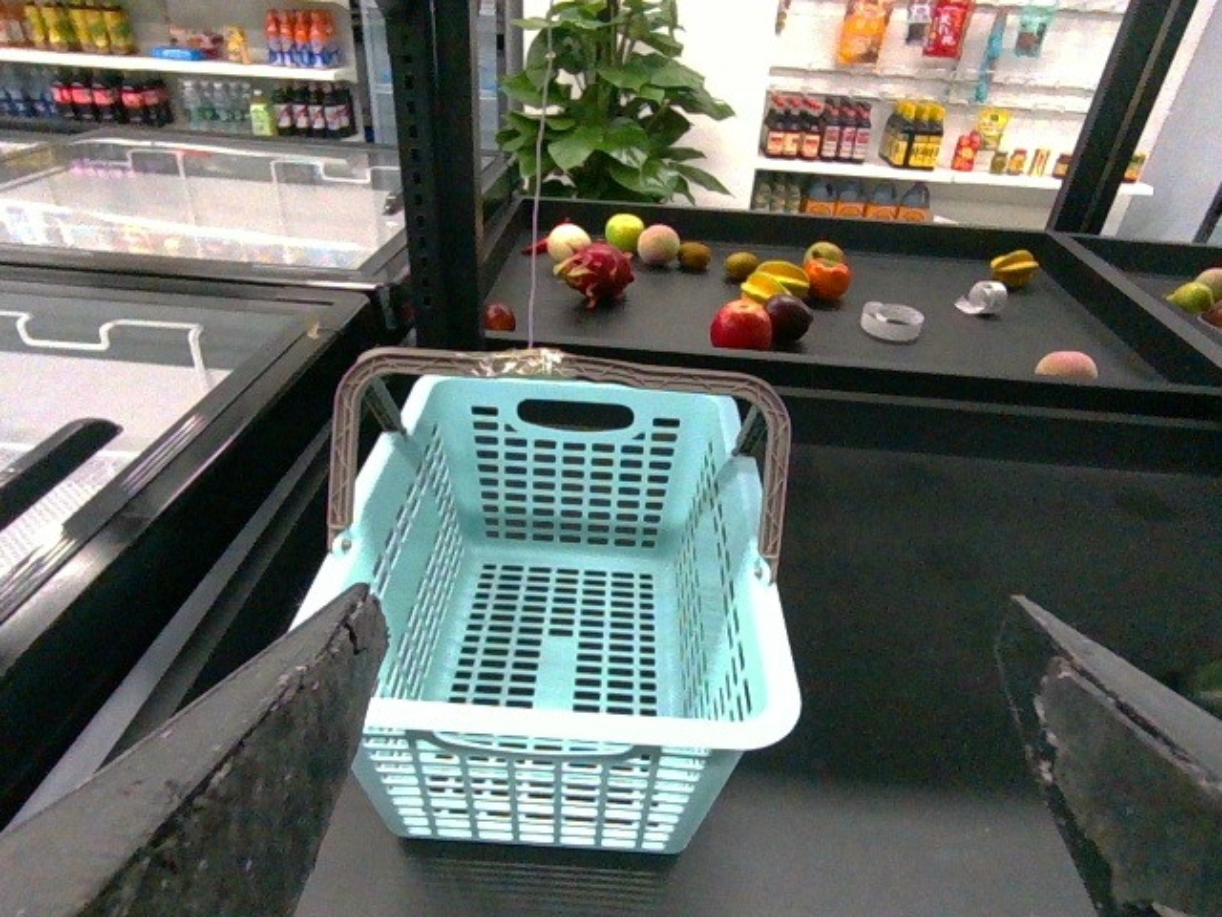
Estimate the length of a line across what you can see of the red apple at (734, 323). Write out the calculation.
Actual size ~ 8.9 cm
Edges: (713, 323), (770, 323)
Apparent size = 770 - 713 = 57 px
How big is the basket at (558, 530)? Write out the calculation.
Actual size ~ 32.5 cm
Edges: (536, 843), (565, 356)
Apparent size = sqrt((565 - 536)**2 + (843 - 356)**2) = 488 px
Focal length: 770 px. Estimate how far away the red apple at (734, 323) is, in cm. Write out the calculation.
Depth = focal length * actual size / apparent size = 770 * 8.9 / 57 = 120.2 cm
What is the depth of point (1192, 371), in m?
1.203
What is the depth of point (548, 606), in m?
0.732
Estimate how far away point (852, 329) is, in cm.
136.4
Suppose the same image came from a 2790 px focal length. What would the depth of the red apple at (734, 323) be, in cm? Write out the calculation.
Depth = focal length * actual size / apparent size = 2790 * 8.9 / 57 = 435.6 cm
